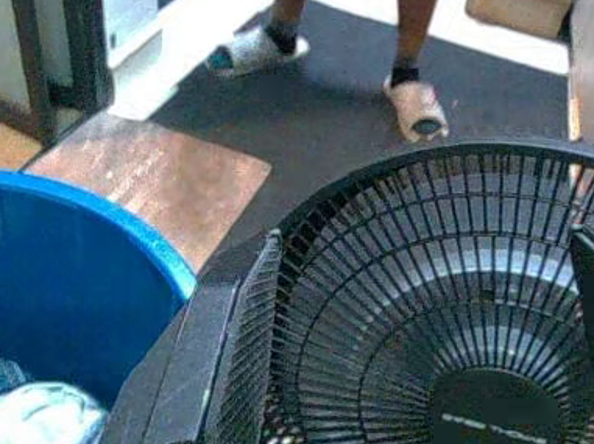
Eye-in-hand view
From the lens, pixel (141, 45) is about 132.6 centimetres away.
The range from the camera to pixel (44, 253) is 43.1 centimetres.
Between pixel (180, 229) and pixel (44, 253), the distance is 65.8 centimetres.
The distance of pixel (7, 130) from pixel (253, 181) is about 46.7 centimetres.
